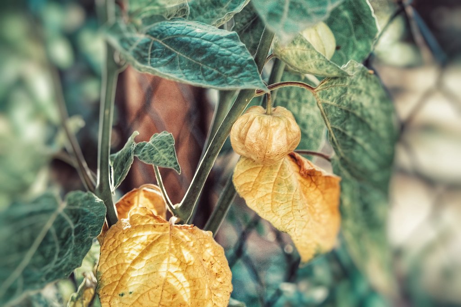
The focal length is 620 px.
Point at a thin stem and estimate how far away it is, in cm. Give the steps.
Location: (222, 136)
Edge pixels: (180, 217), (272, 33)
Apparent size = √((272 − 180)² + (217 − 33)²) = 206 px
True size ≈ 9.0 cm
Distance from the camera = focal length × true size / apparent size = 620 × 9.0 / 206 = 27.1 cm
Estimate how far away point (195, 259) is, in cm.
26.0
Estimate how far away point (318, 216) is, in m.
0.304
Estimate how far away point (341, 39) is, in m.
0.298
